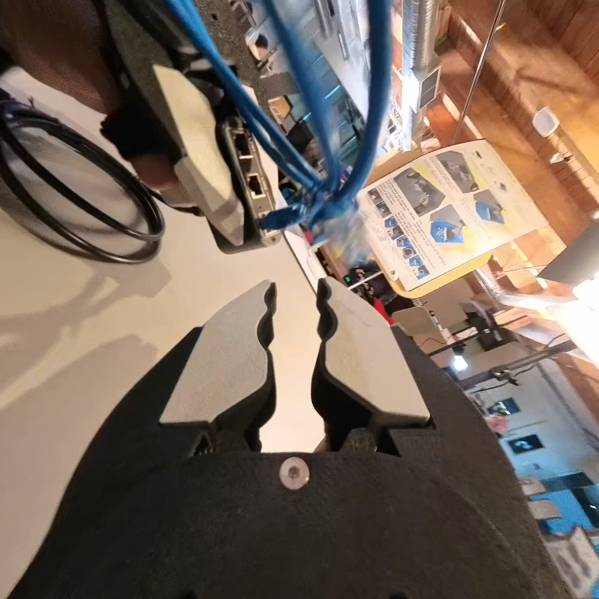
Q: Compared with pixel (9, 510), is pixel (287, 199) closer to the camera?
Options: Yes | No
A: No
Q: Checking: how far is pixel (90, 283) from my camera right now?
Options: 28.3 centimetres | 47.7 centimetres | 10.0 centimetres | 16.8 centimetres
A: 16.8 centimetres
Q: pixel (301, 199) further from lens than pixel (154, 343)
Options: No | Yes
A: No
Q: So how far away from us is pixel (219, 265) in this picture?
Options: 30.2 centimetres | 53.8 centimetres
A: 30.2 centimetres
